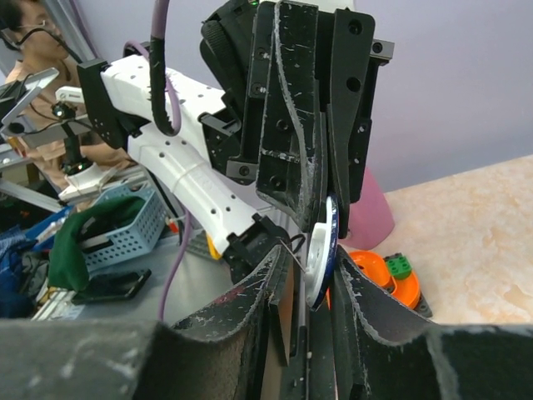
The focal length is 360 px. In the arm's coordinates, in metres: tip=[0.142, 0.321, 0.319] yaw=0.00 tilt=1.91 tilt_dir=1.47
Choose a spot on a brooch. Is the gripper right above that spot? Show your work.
Brooch: at (321, 246)
Spot straight below the gripper: (308, 252)
Offset right in the picture ~ 0.010 m
Offset up in the picture ~ -0.020 m
Picture right, in the arm's axes = (cos(yaw), sin(yaw)) = (cos(0.00), sin(0.00)) = (1.000, 0.000)
Picture up, in the arm's axes = (-sin(yaw), cos(yaw)) = (0.000, 1.000)
Move = offset right * picture right + offset up * picture up = 0.010 * (1.000, 0.000) + (-0.020) * (0.000, 1.000) = (0.010, -0.020) m
Goal = tip + move = (0.142, 0.321) + (0.010, -0.020) = (0.152, 0.301) m
Length of the move = sqrt(0.010**2 + (-0.020)**2) = 0.022 m
Lined up (within 0.02 m)? 0.022 >= 0.02, so no
